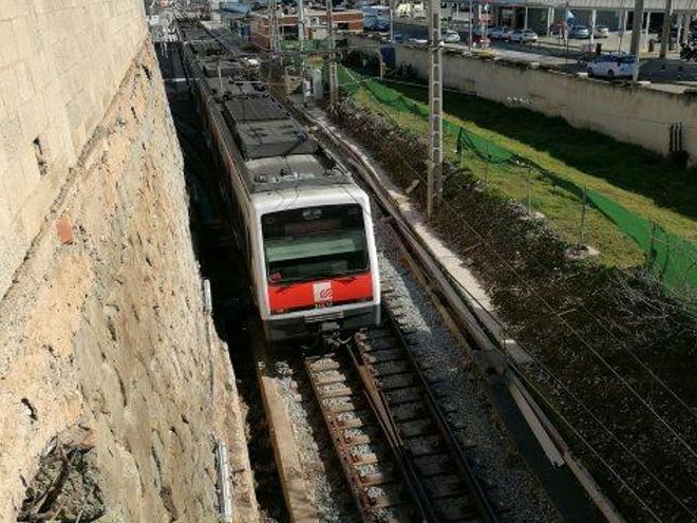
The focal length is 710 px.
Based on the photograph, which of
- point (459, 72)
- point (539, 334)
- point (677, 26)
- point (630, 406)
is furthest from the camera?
point (677, 26)

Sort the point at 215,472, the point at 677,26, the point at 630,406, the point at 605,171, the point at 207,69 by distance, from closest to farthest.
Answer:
the point at 215,472
the point at 630,406
the point at 605,171
the point at 207,69
the point at 677,26

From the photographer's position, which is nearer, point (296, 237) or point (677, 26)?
point (296, 237)

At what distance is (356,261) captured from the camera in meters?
12.5

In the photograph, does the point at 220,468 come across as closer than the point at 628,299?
Yes

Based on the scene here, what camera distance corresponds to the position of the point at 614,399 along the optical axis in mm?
11301

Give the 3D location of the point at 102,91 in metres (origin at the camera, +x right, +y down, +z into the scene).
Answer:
(-3.47, -2.41, 10.21)

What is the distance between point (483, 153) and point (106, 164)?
14.5 metres

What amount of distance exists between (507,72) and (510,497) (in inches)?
945

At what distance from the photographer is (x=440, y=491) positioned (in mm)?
10237

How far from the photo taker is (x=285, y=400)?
1238 centimetres

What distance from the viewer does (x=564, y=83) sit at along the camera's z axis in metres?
26.9

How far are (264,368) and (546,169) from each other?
11.3 m

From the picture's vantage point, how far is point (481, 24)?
57.5 meters

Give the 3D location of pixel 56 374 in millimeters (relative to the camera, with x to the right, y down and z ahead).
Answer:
(-2012, 779, 4979)

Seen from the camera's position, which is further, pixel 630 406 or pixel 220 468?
pixel 630 406

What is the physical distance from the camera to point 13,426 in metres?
4.20

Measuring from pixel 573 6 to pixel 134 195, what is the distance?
41.4 meters

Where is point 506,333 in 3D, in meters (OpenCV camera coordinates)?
(3.05, 1.38, 13.72)

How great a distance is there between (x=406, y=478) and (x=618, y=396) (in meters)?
3.77

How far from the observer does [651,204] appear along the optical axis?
1816 cm

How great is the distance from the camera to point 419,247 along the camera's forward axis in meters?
17.6

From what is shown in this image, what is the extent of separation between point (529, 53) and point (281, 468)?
38.0 m
